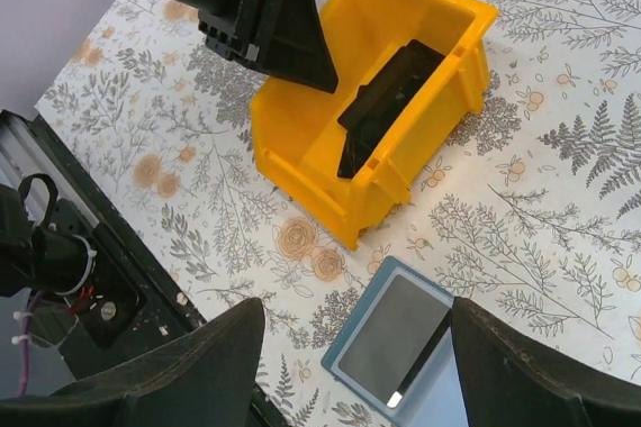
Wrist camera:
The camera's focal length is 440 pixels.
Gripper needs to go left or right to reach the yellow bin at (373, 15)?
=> right
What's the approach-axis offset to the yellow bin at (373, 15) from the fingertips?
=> 28.5cm
